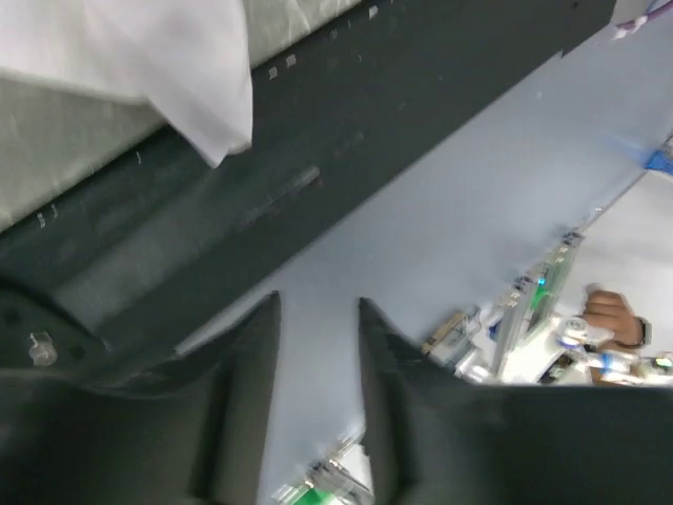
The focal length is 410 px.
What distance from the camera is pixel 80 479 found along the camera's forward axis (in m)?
0.041

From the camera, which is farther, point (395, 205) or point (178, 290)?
point (395, 205)

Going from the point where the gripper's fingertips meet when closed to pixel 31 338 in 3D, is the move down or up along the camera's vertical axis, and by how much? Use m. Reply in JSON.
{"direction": "down", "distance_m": 0.022}

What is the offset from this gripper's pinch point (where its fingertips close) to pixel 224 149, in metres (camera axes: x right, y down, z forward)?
(-0.045, -0.066, 0.040)

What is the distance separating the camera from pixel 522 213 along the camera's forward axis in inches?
19.48

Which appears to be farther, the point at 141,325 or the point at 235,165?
the point at 141,325

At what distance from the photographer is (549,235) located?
2.017 ft

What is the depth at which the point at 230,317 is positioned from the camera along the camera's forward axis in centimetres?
27.5

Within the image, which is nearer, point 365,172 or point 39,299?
point 39,299

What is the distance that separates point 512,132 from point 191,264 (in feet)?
0.978

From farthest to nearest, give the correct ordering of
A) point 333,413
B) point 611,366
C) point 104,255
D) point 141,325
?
point 611,366 → point 333,413 → point 141,325 → point 104,255

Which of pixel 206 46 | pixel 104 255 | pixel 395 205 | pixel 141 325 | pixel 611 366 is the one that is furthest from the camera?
pixel 611 366

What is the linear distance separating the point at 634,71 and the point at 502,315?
1.497 ft

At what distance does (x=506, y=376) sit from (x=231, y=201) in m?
0.886

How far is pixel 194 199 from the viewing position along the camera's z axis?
0.679 feet

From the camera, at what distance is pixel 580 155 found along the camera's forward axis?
503mm

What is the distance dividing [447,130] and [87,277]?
250 mm

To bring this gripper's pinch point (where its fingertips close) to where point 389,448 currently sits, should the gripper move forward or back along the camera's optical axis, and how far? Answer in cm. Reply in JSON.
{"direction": "back", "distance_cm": 8.1}

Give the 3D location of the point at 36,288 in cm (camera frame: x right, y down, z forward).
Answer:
(-13.6, 1.5, 18.5)

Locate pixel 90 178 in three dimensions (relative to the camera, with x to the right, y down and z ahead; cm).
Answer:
(-10.4, -3.3, 17.4)

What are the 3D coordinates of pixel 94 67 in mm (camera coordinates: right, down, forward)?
(-90, -70, 152)

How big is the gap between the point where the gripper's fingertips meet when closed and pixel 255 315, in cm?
3.5

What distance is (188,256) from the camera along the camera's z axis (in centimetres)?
22.3

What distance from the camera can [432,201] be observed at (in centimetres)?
35.1

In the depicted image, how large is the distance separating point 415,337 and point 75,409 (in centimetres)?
50.0

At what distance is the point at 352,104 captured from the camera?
9.19 inches

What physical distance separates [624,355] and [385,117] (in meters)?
0.660
